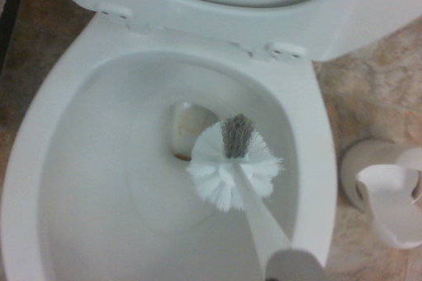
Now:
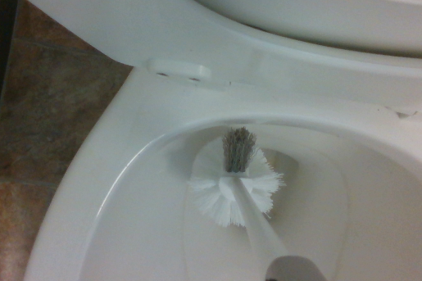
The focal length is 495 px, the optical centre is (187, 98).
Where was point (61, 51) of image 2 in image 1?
[53, 33]
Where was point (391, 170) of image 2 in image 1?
[258, 102]
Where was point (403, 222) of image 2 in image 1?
[266, 138]
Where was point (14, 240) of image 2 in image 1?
[4, 173]
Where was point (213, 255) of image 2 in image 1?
[148, 172]
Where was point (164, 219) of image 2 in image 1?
[113, 137]
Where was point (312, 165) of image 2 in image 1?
[224, 115]
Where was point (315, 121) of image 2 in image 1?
[201, 56]
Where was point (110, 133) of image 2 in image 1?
[76, 56]
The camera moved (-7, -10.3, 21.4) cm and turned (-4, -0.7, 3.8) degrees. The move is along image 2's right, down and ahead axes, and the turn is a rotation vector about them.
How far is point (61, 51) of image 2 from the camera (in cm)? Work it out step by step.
In image 1: (53, 33)
Lens distortion: small
With the camera's turn undone = (53, 33) rotated by (4, 0.7, -3.8) degrees = (53, 7)
Parallax in y = 7 - 51 = -44 px
Pixels from centre = 7 - 98 = -91 px
Depth = (focal length * move down - pixels from centre * move ahead) / parallax = (495 * (-10.3) - (-91) * 21.4) / (-44) = (-5098.5 - (-1947.4)) / (-44) = -3151.1 / (-44) = 71.6 cm
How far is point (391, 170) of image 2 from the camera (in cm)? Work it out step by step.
In image 1: (258, 102)
Lens distortion: small
With the camera's turn undone = (258, 102) rotated by (4, 0.7, -3.8) degrees = (263, 62)
Parallax in x = 263 - 391 = -128 px
Pixels from centre = 263 - 187 = 76 px
Depth = (focal length * move right - pixels from centre * move ahead) / parallax = (495 * (-7) - 76 * 21.4) / (-128) = (-3465 - 1626.4) / (-128) = -5091.4 / (-128) = 39.8 cm
